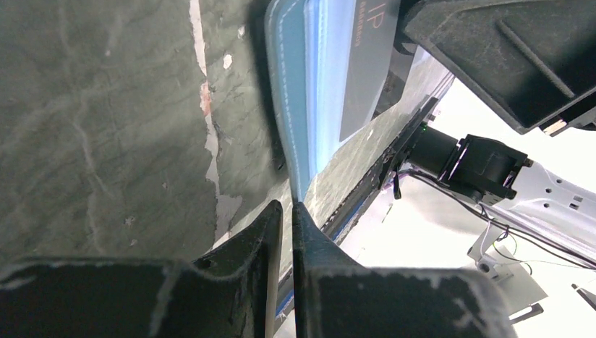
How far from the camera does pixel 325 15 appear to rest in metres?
0.104

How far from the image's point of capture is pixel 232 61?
0.295ft

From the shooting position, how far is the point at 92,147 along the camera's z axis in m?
0.067

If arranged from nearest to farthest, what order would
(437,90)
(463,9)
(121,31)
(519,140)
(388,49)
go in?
(121,31) → (463,9) → (388,49) → (437,90) → (519,140)

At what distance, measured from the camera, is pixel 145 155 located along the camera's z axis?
8.0 cm

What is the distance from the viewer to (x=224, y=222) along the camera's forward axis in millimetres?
133

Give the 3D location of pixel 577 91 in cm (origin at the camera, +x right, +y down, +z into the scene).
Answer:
(12.1, -3.3, 13.2)

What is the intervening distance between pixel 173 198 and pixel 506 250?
38.46 inches

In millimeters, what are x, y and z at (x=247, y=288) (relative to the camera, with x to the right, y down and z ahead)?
(-9, 22, 58)

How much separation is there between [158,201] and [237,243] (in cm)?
2.7

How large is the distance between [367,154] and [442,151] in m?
0.194

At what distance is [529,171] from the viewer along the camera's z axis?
385 millimetres

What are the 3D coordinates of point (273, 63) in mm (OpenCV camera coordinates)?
(-8, -33, 98)

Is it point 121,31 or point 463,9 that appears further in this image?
point 463,9

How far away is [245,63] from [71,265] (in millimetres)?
75

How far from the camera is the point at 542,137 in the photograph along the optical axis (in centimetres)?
62.8

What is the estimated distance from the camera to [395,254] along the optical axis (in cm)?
100.5

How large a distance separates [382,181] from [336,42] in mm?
334

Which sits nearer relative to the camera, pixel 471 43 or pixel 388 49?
pixel 471 43

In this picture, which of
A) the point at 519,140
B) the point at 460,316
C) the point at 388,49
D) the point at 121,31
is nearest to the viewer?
the point at 460,316

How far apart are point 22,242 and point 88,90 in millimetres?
35

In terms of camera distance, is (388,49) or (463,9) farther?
(388,49)

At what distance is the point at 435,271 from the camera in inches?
1.33
